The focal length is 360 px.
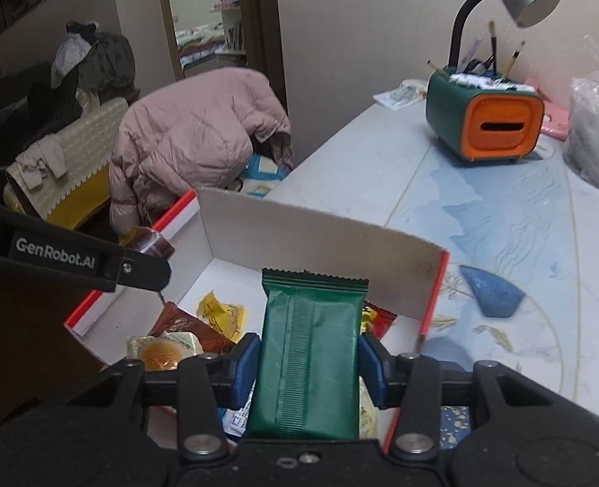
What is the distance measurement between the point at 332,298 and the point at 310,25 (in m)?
1.175

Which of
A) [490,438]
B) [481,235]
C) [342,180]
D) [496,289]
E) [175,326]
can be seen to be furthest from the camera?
[342,180]

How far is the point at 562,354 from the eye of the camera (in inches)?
12.01

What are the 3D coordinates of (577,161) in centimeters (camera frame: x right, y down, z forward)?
(55.6, -17.2, 55.2)

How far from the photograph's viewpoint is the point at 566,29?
2.084 ft

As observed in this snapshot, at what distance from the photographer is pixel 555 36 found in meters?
0.671

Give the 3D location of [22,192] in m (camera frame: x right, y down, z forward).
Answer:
(-1.228, -0.238, 1.236)

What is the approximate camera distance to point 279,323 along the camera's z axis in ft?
0.479

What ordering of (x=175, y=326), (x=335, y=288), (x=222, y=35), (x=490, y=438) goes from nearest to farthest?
(x=490, y=438) → (x=335, y=288) → (x=175, y=326) → (x=222, y=35)

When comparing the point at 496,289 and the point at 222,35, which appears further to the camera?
the point at 222,35

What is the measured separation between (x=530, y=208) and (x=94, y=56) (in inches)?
75.37

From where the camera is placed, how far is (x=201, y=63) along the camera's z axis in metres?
2.957

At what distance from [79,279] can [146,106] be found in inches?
39.03

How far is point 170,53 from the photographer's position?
5.952 ft

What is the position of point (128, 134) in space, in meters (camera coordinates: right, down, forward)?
(-0.487, -0.313, 0.911)

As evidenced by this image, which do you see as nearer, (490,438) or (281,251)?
(490,438)

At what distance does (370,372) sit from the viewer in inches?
4.47

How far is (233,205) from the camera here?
1.249 feet

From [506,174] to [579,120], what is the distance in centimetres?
21.5

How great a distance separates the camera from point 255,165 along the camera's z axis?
1092 mm

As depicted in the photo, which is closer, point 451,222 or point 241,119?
point 451,222

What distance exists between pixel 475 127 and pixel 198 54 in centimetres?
323.4

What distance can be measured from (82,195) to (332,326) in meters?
1.773
